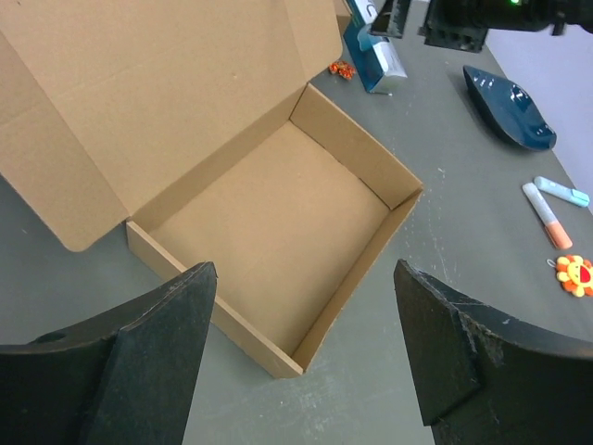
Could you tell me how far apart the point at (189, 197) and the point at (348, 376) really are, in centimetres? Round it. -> Roughly 24 cm
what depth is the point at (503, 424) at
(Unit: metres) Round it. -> Roughly 0.07 m
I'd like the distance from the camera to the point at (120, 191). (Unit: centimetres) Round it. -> Roughly 27 cm
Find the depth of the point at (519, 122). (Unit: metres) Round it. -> Roughly 0.66 m
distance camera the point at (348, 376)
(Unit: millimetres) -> Roughly 360 mm
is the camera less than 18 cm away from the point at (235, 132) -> No
